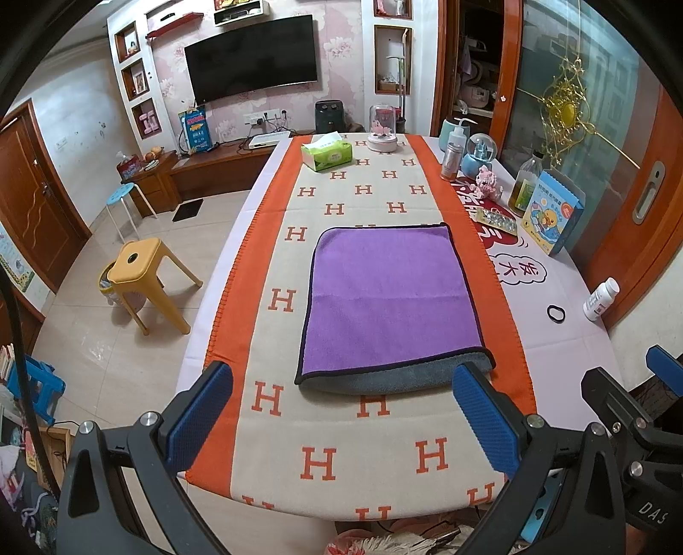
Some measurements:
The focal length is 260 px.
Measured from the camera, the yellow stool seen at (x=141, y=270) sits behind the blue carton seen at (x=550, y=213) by 49.9 cm.
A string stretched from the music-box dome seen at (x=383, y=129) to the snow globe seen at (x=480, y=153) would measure 34.0 cm.
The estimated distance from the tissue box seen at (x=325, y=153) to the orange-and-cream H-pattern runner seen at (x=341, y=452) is 74.3 cm.
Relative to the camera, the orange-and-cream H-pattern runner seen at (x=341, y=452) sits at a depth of 29.9 cm.
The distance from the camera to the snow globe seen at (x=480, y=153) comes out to 64.5 cm.
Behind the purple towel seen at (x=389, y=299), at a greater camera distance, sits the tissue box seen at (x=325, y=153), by 26.6 cm.
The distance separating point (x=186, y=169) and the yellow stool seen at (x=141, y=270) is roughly 139.2 cm.
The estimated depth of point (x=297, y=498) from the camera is 25.7 cm.
